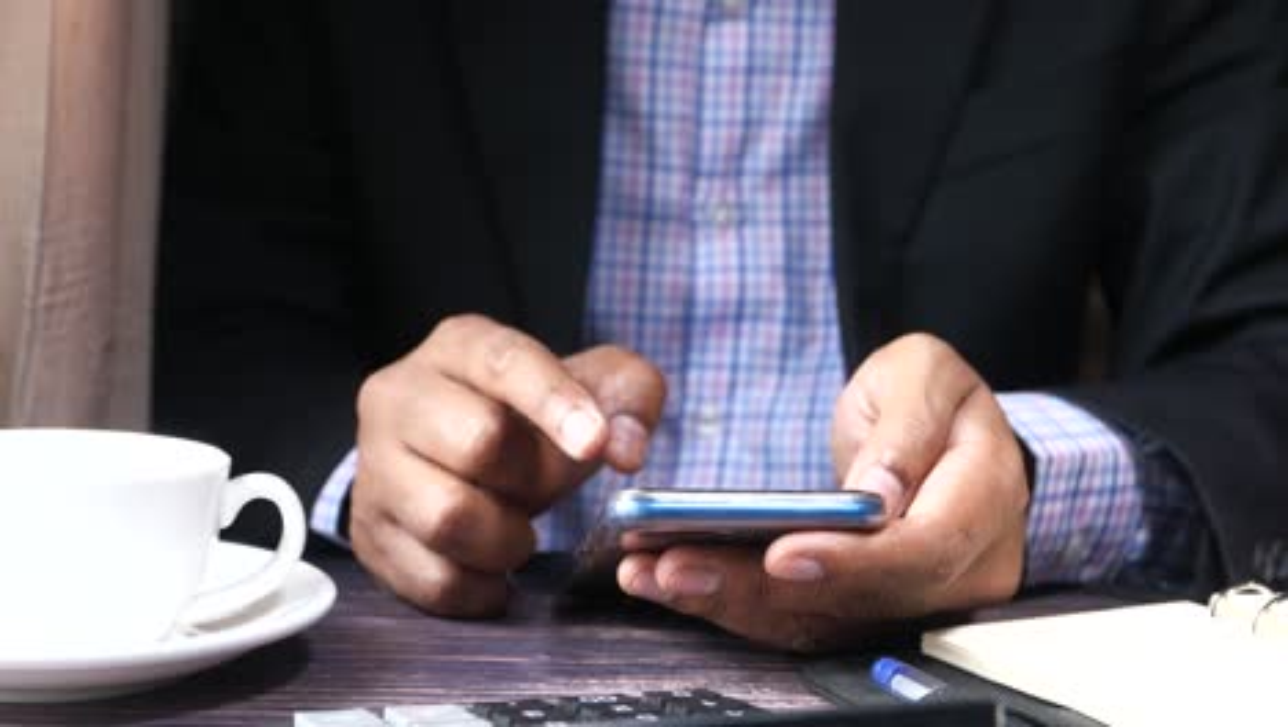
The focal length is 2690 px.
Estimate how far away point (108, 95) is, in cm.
95.8
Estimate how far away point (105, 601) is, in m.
0.749
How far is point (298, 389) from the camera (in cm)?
108.5
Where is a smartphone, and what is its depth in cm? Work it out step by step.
Position in the image: (719, 519)
Edges: (587, 535), (884, 505)
Size in the image = sqrt((884 - 587)^2 + (535 - 505)^2) = 299 px
Physical size ≈ 8.6 cm
Depth = focal length * physical size / size in the image = 2690 * 8.6 / 299 = 77.4 cm
